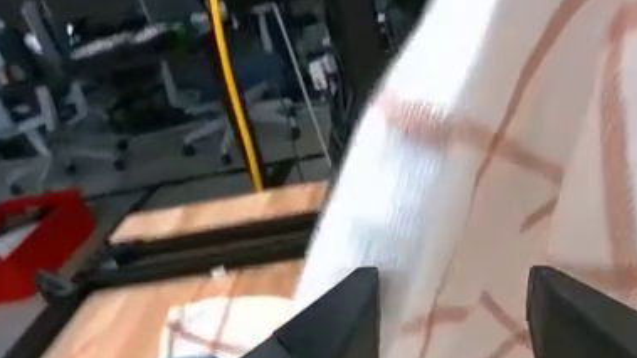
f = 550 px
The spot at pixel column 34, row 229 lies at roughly 238.1 centimeters from the camera.
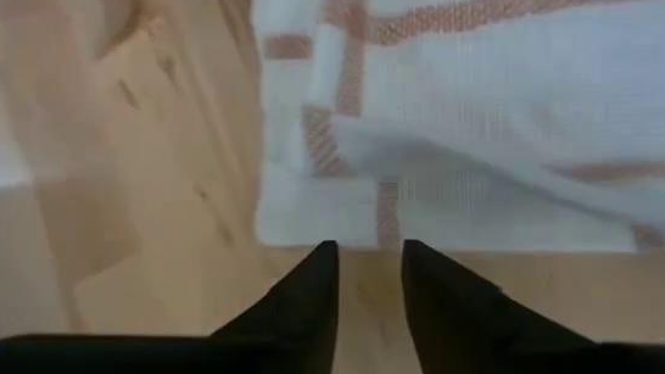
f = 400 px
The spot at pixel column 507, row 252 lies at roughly 11.3 centimeters from the camera.
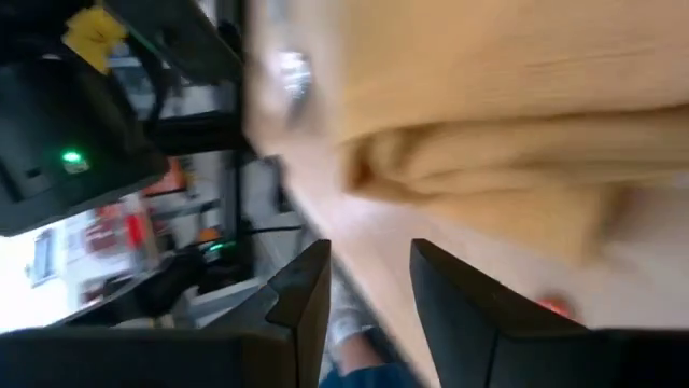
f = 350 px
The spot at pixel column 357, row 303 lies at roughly 25.0 centimeters from the camera.
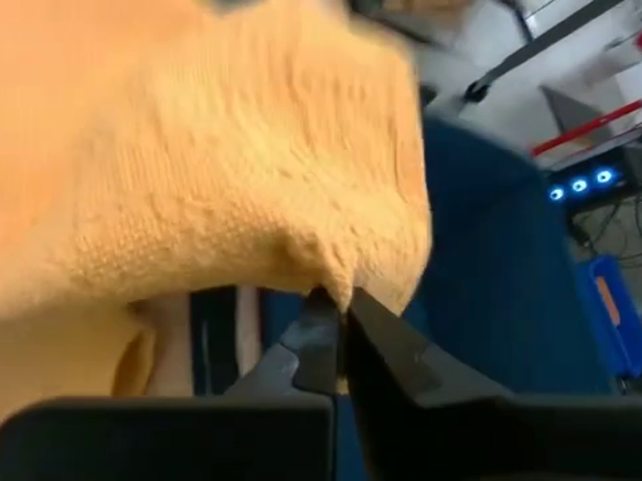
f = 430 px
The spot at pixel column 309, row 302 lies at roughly 9.7 centimeters from the camera.
